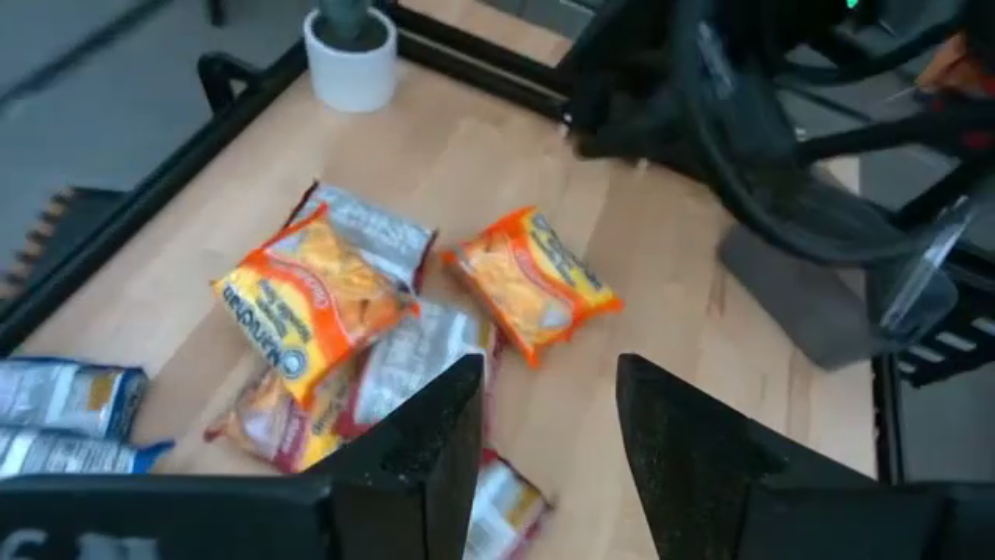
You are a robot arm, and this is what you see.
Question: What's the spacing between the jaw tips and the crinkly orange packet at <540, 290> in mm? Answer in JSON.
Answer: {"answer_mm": 343}

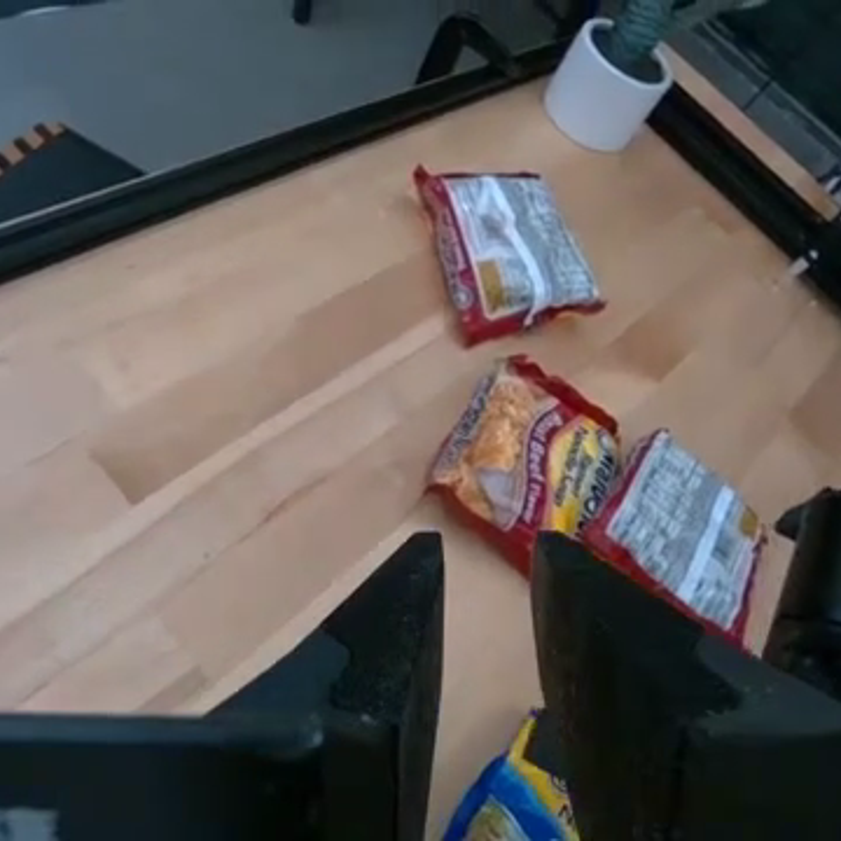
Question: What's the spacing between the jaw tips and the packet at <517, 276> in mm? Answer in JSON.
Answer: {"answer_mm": 436}

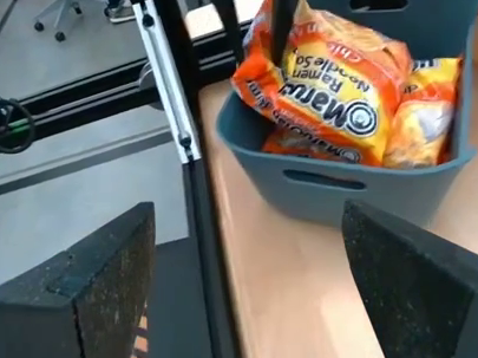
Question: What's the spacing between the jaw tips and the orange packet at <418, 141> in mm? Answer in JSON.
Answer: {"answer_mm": 189}

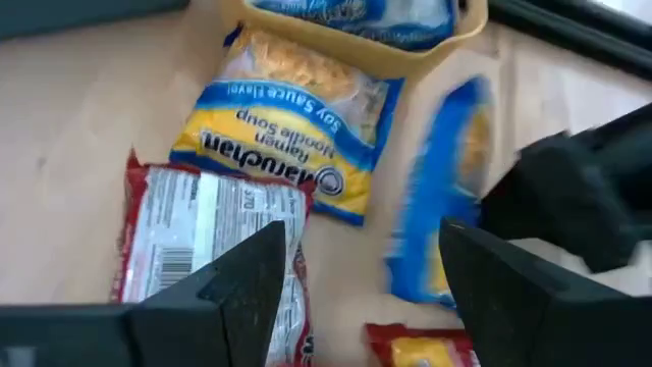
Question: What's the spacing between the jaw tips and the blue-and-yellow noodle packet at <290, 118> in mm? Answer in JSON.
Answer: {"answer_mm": 129}

